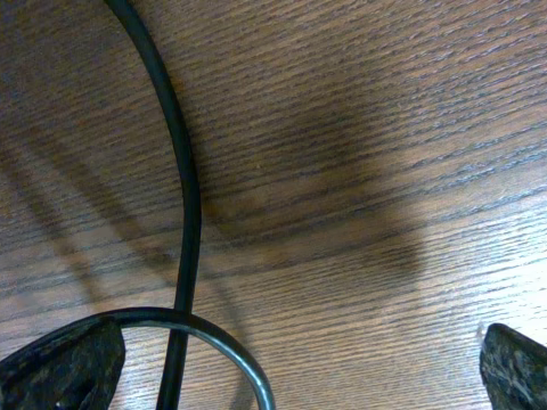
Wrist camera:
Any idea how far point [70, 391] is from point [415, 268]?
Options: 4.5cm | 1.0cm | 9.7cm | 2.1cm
9.7cm
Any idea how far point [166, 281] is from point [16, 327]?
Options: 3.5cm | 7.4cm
7.4cm
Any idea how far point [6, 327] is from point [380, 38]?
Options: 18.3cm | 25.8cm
18.3cm
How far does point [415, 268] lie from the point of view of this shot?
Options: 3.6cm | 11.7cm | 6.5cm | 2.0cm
11.7cm
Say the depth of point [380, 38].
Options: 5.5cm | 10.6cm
10.6cm
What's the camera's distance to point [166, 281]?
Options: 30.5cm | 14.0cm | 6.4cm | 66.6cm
14.0cm
